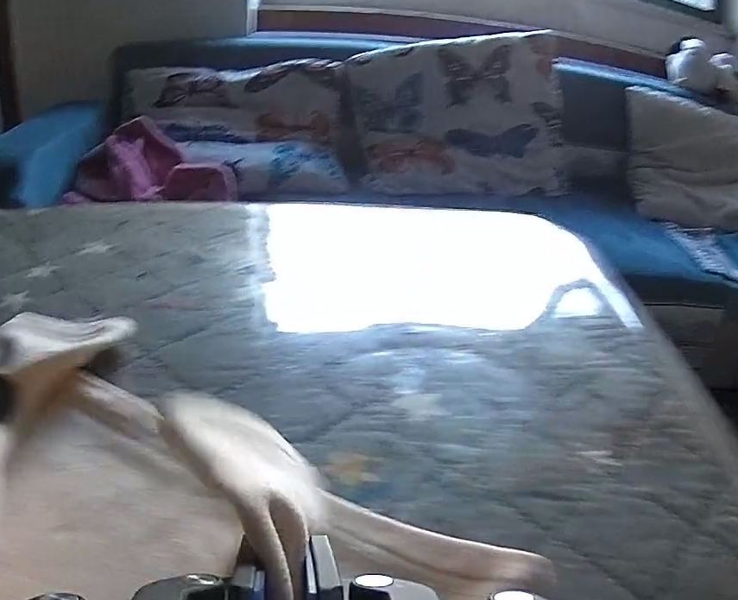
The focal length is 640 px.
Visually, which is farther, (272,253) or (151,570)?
(272,253)

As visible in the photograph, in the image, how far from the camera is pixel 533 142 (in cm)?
178.4

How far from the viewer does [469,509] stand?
10.01 inches

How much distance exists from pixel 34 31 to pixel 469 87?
133.9 centimetres

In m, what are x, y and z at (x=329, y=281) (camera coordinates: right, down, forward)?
(-0.026, -0.012, 0.430)

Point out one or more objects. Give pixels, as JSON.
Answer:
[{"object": "cloth", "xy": [231, 438]}]

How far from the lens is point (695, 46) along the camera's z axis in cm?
190.8

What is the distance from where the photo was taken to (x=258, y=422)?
0.942 feet

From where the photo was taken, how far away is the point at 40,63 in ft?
5.829

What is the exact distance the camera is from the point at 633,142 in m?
1.870

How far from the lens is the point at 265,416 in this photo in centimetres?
29.8

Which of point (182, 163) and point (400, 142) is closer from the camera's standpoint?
point (182, 163)

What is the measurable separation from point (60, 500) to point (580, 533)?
21.2cm

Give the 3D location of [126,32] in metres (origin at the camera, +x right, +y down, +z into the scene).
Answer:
(-0.713, -0.856, 1.781)

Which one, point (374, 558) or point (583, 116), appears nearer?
point (374, 558)

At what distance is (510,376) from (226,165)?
1.306m

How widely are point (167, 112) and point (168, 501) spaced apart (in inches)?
63.86

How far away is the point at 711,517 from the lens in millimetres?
259
